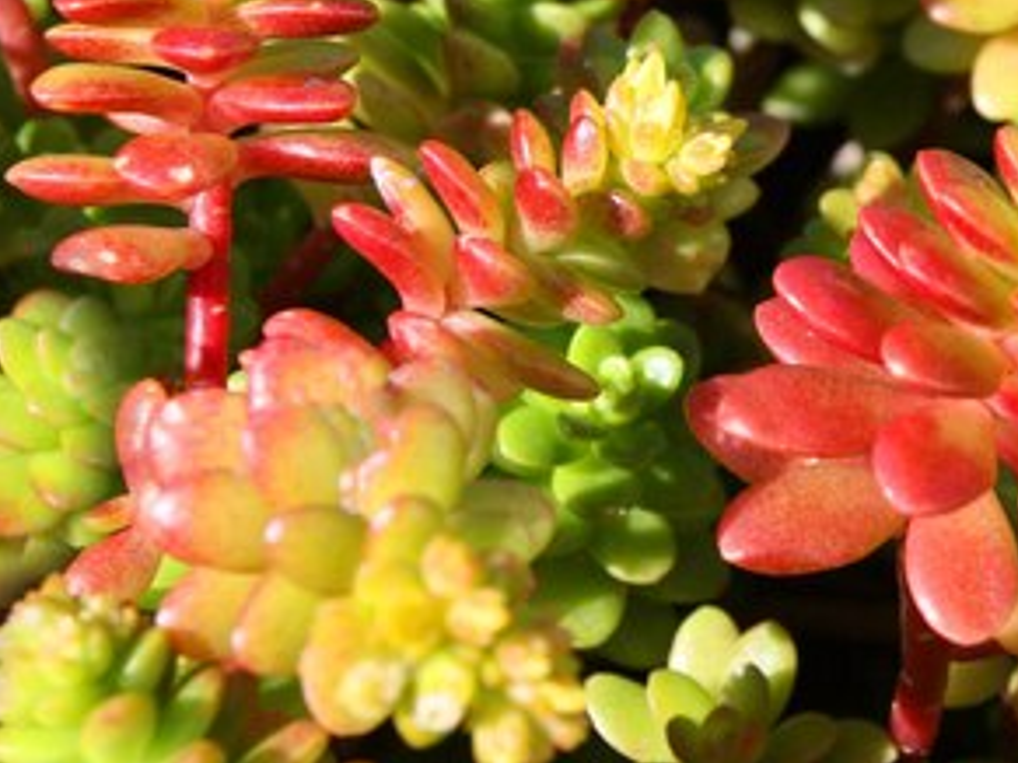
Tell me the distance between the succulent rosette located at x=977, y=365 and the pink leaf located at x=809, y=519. About 1.8 cm apart.
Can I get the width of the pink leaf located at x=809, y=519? That'd be about 0.9 cm.
